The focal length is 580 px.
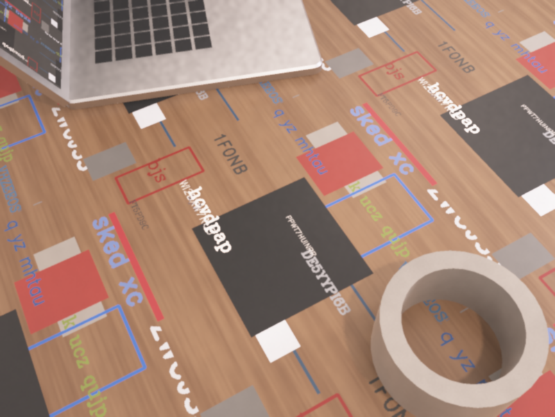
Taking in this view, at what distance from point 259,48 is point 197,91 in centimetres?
7.4

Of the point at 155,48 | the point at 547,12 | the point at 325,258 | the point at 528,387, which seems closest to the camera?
the point at 528,387

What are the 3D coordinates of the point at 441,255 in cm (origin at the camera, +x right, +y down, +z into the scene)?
(10.9, 3.1, 38.5)

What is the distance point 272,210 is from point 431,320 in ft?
0.48

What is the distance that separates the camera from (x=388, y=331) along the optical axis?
356mm

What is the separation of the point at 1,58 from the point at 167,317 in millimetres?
251

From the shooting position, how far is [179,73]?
0.54 metres

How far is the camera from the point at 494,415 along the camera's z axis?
36.0cm

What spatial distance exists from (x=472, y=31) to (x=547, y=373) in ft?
1.13

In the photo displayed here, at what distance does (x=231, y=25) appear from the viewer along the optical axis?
573mm

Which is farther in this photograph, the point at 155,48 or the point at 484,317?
the point at 155,48

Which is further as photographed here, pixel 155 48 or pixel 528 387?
pixel 155 48

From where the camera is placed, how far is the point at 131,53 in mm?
552

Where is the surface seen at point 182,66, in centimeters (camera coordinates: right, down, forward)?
(-8.9, -13.3, 54.2)

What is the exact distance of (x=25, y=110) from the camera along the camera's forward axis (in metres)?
0.53

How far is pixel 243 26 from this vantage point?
572 mm

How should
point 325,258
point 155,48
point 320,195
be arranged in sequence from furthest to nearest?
point 155,48 → point 320,195 → point 325,258

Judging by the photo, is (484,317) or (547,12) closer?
(484,317)

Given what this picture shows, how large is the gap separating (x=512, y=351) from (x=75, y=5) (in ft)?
1.70

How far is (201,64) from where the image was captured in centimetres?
54.3

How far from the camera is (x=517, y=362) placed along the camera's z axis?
0.35 meters

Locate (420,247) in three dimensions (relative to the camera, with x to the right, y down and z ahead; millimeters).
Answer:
(109, 30, 444)

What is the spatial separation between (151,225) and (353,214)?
161 millimetres
